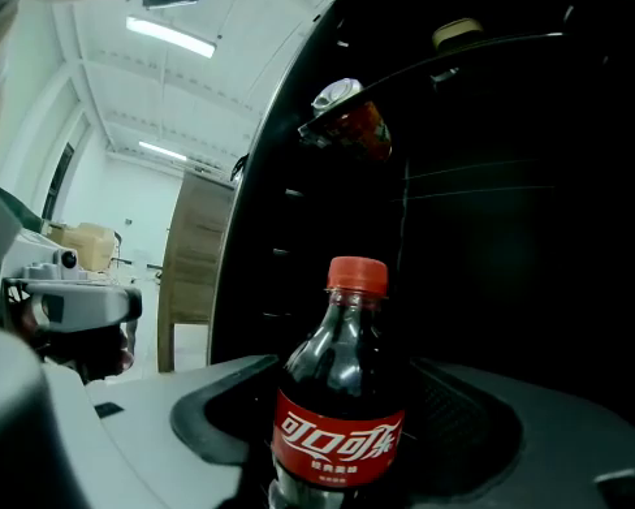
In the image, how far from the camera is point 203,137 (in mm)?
3398

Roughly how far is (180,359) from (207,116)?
3708mm

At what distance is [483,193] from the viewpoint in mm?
244

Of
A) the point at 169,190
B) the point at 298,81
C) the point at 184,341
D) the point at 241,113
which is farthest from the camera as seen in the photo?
the point at 169,190

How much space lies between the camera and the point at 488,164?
23.9cm

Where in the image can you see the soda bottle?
(336, 432)

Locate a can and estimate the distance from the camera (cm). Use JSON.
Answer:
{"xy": [350, 112], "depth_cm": 18.1}

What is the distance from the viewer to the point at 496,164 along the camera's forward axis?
0.750ft

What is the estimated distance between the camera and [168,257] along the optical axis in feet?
2.084

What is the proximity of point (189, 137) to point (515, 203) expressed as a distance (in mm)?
4876

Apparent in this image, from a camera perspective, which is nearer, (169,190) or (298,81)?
(298,81)

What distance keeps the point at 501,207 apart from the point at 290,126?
1.046 ft

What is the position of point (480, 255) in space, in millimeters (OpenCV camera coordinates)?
(244, 0, 237)

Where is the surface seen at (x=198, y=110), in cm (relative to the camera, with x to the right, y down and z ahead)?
(-202.1, -234.6, 267.3)

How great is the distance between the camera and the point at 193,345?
907mm

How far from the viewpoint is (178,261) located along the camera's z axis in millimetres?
657

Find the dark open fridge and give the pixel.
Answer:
[556, 232]

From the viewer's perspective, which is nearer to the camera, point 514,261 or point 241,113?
point 514,261

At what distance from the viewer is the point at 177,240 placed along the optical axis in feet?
2.144

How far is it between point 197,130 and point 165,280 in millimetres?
3941
